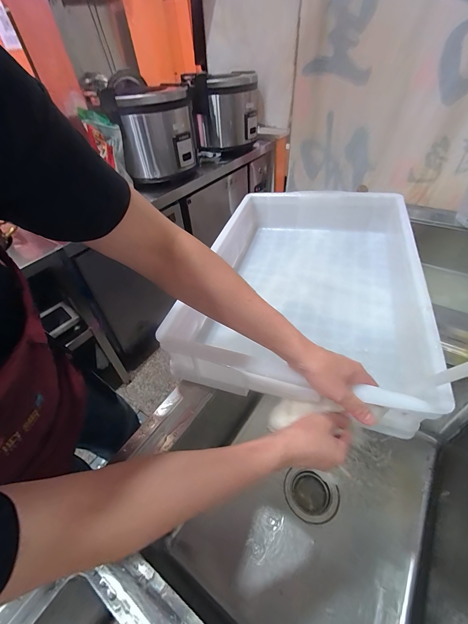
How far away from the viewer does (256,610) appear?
1.503 feet

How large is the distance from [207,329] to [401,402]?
0.369 metres

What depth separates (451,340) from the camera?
53.9 cm

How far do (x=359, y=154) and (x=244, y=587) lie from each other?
5.582 ft

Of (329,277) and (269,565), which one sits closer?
(269,565)

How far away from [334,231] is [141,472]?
761 millimetres

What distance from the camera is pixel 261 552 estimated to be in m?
0.514

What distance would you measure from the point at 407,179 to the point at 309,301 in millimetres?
1150

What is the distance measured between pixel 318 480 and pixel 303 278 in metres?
0.464

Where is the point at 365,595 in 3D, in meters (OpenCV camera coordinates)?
(0.224, 0.485, 0.470)

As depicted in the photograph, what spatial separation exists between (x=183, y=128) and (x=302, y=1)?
0.770 meters

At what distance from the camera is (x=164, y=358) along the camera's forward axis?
1.524m

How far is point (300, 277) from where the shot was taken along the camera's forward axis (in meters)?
0.688

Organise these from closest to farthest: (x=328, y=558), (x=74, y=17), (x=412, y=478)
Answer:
(x=328, y=558)
(x=412, y=478)
(x=74, y=17)

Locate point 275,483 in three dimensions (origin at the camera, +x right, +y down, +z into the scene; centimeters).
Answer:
(9.2, 37.5, 60.1)

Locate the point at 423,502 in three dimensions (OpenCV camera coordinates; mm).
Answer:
(384, 386, 556)

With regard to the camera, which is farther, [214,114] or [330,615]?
[214,114]

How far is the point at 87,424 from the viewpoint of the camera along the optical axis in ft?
2.310

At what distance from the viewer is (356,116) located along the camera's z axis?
1331 millimetres

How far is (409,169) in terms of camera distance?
1312 millimetres

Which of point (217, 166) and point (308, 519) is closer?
point (308, 519)

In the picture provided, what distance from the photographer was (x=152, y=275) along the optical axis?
0.342m

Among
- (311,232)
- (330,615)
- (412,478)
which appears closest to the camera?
(330,615)
